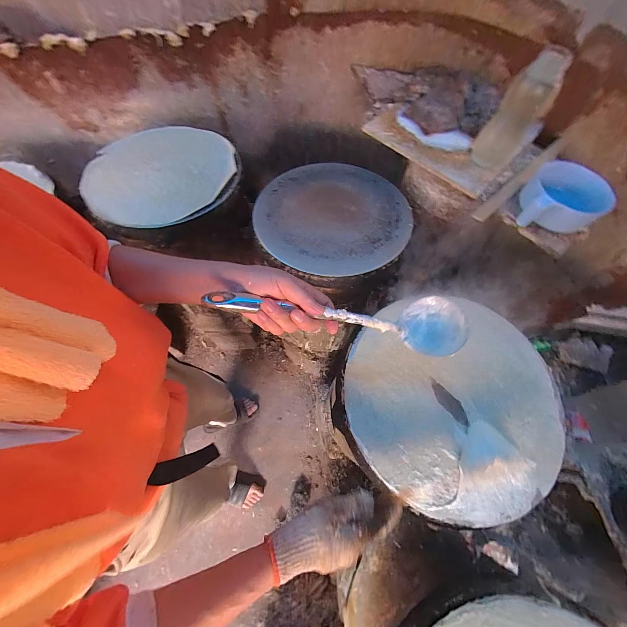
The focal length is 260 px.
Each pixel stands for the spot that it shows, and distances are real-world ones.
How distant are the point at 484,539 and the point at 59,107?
1692mm

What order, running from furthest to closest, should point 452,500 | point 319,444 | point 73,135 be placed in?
point 319,444, point 73,135, point 452,500

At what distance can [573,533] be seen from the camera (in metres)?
0.628

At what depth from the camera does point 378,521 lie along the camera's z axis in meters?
0.330

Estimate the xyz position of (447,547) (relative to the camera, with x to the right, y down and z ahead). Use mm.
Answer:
(253, 442, 497)

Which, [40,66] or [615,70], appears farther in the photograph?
[40,66]

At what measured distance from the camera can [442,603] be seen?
13.69 inches

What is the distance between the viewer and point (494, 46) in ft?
2.193

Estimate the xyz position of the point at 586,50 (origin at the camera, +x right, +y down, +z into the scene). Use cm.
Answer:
(59.2, -57.0, 57.1)

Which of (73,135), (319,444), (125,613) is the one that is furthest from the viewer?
(319,444)

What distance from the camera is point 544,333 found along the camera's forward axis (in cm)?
134.6

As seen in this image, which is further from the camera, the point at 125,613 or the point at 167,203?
the point at 167,203

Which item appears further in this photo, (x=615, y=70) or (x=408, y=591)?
(x=615, y=70)

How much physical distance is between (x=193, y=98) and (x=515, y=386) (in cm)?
115.8

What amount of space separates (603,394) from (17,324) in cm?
175.4

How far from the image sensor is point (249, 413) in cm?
121.1

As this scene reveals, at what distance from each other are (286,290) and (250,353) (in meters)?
1.110

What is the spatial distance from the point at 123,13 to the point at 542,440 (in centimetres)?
168.2

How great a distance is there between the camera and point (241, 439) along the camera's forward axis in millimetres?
1178

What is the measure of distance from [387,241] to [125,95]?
2.995 feet

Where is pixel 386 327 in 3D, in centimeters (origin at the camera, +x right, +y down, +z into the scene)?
(10.0, 2.0, 36.1)

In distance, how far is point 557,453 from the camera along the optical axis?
0.421 meters

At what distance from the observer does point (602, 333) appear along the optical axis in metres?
1.238
